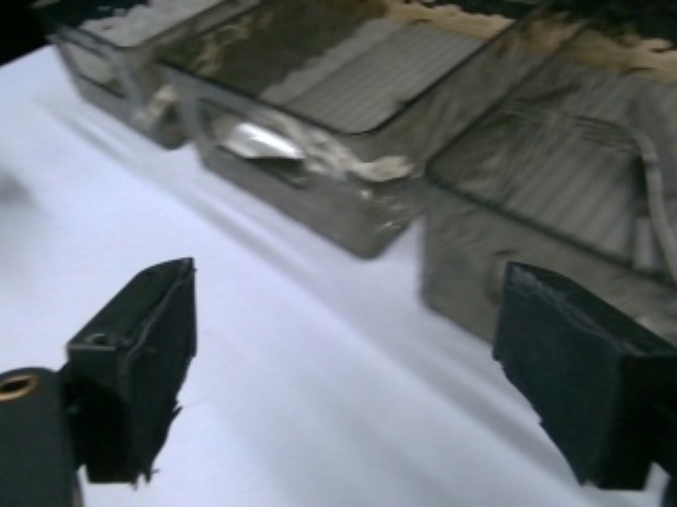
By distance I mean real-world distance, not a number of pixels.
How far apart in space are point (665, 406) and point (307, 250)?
19.0cm

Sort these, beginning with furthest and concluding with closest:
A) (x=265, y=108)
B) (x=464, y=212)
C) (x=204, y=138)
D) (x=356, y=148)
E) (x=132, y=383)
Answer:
(x=204, y=138) > (x=265, y=108) > (x=356, y=148) > (x=464, y=212) > (x=132, y=383)

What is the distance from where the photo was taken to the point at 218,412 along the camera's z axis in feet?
0.627

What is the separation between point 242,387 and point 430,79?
0.265 meters

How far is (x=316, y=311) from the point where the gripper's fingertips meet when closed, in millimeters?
110

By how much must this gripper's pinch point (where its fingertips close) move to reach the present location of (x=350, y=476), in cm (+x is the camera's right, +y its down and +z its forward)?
(0.5, 7.6, 5.8)

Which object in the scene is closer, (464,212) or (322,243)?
(464,212)

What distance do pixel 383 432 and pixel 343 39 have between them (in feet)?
0.997

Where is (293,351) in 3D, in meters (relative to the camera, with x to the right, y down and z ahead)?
(-0.021, 0.044, 0.207)

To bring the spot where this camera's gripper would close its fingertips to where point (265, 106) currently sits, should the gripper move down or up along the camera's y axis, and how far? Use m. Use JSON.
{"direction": "up", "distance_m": 0.073}

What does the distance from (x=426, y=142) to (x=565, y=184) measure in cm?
9.2

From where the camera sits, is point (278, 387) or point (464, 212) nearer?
point (464, 212)

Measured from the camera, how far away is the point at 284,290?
0.230 metres

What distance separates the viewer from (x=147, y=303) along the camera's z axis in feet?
0.242

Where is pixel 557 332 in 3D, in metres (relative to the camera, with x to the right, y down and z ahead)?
(0.037, 0.014, 0.082)

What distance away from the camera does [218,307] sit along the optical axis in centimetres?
22.7

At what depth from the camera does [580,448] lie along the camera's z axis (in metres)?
0.076

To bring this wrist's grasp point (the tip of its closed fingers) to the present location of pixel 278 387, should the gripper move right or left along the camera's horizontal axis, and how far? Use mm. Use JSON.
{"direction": "left", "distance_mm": 25}

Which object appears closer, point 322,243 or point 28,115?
point 322,243

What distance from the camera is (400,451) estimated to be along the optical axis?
0.576 ft

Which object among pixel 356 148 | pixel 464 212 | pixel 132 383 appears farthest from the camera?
pixel 356 148

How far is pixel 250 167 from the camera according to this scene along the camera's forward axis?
0.836 ft

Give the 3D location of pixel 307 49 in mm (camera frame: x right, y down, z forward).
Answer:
(-23, -151, 339)

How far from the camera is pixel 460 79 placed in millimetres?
213

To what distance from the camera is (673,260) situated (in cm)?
22.2

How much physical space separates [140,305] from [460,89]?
19.0cm

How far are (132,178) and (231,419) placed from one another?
196 millimetres
